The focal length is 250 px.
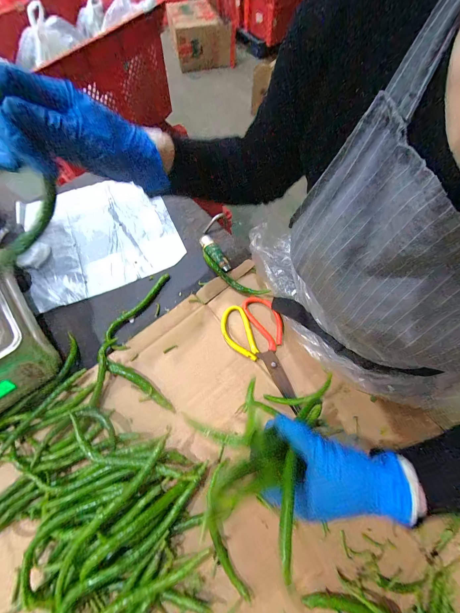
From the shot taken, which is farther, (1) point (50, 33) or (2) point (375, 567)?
(1) point (50, 33)

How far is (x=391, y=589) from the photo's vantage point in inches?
12.45

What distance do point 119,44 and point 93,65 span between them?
4.79 inches

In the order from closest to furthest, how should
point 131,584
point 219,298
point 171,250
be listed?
point 131,584 → point 219,298 → point 171,250

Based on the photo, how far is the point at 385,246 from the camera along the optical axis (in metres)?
0.199

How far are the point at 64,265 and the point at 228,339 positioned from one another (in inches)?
15.30

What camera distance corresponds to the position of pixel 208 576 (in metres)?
0.324

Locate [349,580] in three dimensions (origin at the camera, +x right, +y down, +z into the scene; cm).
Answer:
(15.5, 35.5, 31.8)

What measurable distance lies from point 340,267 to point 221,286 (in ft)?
0.913

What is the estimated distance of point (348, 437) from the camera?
0.381m

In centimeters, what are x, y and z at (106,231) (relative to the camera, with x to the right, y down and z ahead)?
(-27.9, -16.9, 55.5)

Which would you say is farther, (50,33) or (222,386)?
(50,33)

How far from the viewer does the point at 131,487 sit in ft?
1.015

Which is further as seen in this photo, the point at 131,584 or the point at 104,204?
the point at 104,204

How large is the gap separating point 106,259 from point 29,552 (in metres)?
0.462

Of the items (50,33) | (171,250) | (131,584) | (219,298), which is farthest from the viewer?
(50,33)

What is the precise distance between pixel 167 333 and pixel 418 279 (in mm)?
377

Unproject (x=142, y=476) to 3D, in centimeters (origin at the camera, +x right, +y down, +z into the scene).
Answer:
(-11.3, 22.0, 31.7)

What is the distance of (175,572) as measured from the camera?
0.300m

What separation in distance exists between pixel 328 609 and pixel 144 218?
0.715m

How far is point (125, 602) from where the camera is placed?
11.32 inches

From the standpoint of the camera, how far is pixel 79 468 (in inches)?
14.41

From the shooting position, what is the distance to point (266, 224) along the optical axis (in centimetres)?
48.6
